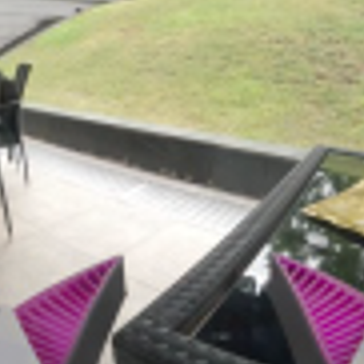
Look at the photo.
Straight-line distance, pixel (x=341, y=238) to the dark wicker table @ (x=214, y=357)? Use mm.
approx 277 mm
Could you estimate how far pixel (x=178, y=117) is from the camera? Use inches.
I'd say 136.8 in.
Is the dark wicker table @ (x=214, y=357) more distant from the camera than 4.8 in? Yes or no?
yes
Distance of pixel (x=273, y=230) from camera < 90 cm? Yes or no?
yes
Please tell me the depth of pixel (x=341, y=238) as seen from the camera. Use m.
Roughly 0.438 m.
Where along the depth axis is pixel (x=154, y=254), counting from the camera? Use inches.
Estimated at 63.7 in.
